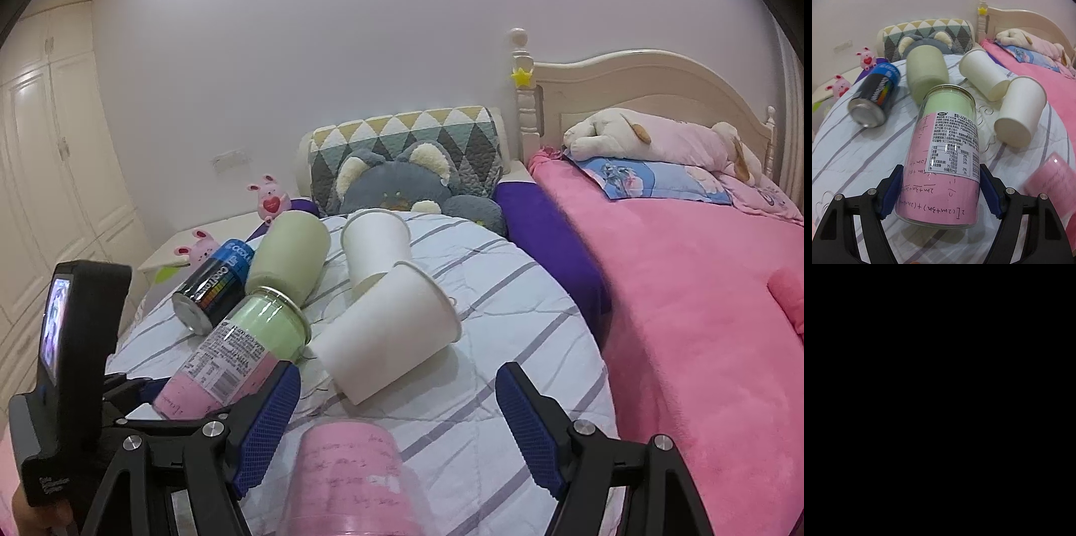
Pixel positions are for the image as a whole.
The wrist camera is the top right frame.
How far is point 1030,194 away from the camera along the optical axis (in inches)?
4.13

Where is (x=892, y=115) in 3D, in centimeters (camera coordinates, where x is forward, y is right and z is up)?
(19.1, -8.3, 2.7)

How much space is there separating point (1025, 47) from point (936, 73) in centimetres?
105.3

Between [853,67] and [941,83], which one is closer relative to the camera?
[941,83]

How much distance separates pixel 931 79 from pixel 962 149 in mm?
117

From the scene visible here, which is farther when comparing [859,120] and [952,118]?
[859,120]

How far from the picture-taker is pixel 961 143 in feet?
0.302

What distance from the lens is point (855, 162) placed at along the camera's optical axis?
142mm

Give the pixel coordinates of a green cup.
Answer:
[926, 75]

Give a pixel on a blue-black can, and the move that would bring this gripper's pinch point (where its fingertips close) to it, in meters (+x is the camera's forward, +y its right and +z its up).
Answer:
[875,97], offset (0.017, -0.087, 0.083)

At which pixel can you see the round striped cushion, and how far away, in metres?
(847, 154), 0.148 metres

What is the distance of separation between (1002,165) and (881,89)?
19.4cm

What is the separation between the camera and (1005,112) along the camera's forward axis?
13.1cm

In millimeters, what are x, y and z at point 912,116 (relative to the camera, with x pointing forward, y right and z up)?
(189, -48, 24)

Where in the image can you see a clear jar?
(944, 154)

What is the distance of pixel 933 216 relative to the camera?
0.207ft

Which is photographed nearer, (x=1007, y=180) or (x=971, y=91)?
(x=1007, y=180)

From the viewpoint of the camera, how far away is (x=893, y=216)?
0.106 meters

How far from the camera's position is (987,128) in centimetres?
17.3

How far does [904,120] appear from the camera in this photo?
184mm

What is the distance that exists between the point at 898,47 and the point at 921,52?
69.3cm
